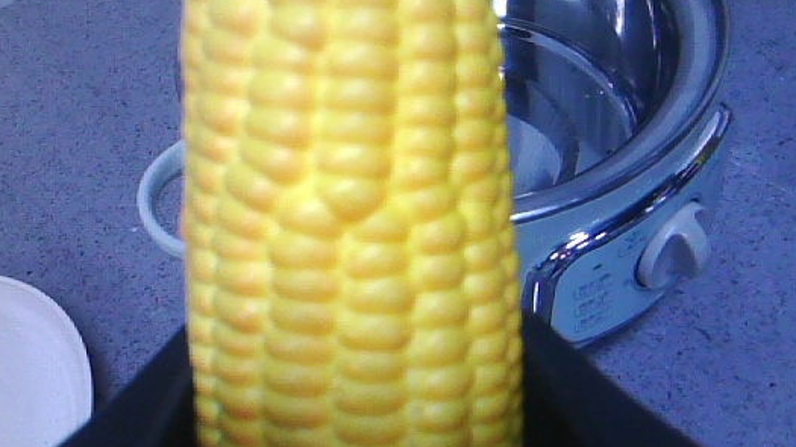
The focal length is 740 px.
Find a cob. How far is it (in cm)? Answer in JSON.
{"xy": [352, 291], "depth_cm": 8.7}
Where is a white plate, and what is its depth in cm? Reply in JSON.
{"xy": [12, 344], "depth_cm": 40.7}
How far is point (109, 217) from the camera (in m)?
0.47
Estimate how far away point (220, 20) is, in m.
0.09
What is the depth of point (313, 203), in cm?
8.6
